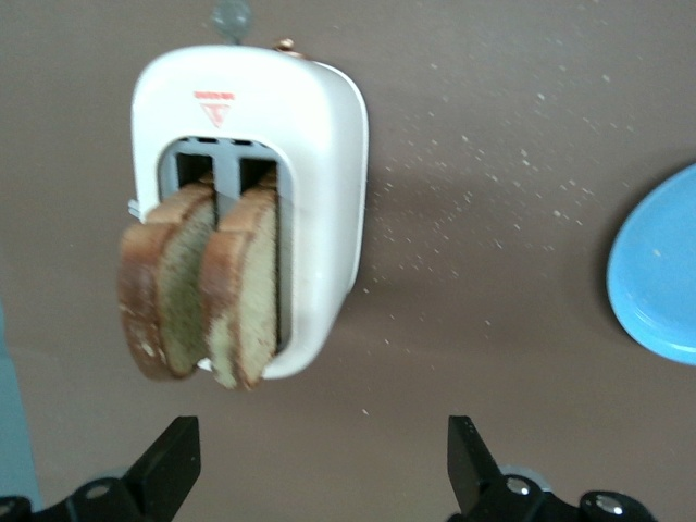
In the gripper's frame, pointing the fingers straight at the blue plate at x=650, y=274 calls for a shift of 28.7 cm right and 3.4 cm up.
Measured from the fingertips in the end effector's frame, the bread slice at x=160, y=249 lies 8.6 cm left, 6.6 cm up and 5.3 cm forward.
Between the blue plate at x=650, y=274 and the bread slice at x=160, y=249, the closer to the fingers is the bread slice.
